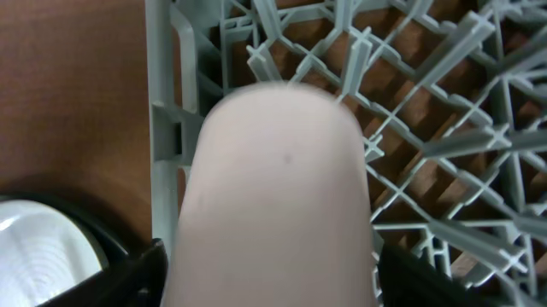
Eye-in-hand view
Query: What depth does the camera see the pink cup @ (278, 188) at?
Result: About 8.2 centimeters.
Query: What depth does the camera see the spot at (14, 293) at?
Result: About 26.5 centimeters.
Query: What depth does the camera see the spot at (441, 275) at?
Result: About 6.8 centimeters.
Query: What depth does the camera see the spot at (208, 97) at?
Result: About 20.0 centimeters.
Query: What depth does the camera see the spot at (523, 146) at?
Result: About 17.6 centimeters.
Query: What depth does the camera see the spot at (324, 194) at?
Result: About 8.3 centimeters.
